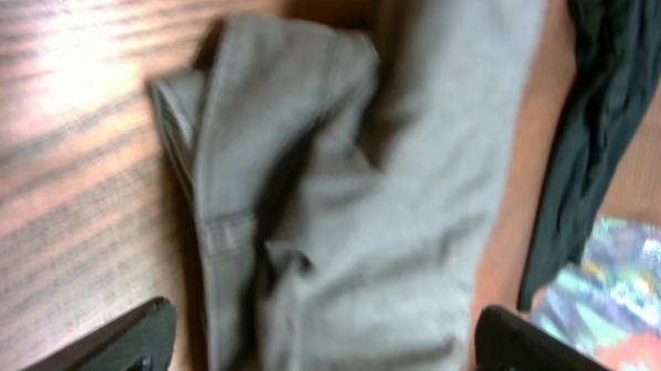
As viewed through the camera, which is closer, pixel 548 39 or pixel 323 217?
pixel 323 217

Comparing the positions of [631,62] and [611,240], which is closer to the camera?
[631,62]

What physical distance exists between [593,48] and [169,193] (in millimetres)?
486

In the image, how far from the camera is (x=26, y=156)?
0.103 meters

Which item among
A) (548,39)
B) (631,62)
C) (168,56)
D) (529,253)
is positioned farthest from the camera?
(529,253)

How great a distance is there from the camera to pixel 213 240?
0.135 metres

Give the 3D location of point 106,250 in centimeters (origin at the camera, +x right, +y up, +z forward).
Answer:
(-7.9, -2.3, 12.4)

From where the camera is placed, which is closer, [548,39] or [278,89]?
[278,89]

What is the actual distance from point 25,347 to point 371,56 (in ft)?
0.508

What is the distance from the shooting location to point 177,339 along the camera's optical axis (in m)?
0.153

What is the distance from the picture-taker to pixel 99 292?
0.413 feet

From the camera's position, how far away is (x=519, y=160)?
1.252 feet

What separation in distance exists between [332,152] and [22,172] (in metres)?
0.096

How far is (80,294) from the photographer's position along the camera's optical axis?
0.122m

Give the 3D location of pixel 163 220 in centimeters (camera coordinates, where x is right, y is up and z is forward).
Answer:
(-6.4, -1.3, 13.5)

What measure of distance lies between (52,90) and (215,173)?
0.175 ft

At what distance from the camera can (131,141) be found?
120 mm

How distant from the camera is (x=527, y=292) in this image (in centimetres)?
54.7

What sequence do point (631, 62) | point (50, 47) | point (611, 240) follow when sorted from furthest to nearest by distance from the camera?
point (611, 240) > point (631, 62) > point (50, 47)

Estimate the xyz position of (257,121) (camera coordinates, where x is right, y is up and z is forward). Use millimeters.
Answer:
(-27, 24, 133)

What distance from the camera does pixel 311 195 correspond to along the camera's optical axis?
0.424 ft

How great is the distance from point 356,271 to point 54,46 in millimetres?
123

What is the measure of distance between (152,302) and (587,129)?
0.577 metres
